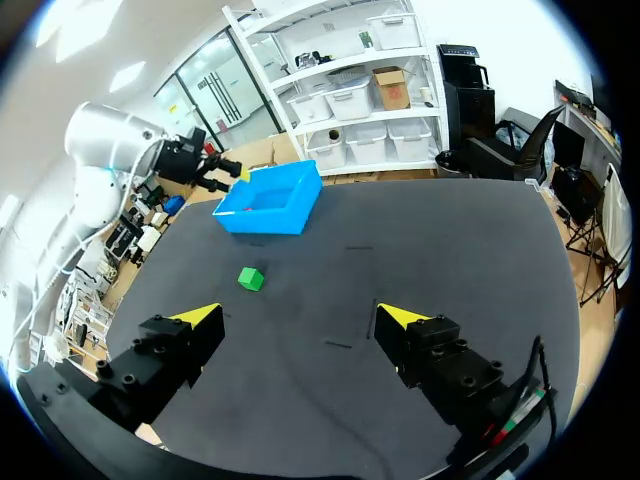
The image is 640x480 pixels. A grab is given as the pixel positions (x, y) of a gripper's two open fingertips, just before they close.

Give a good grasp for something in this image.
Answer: [[241, 288], [266, 273]]

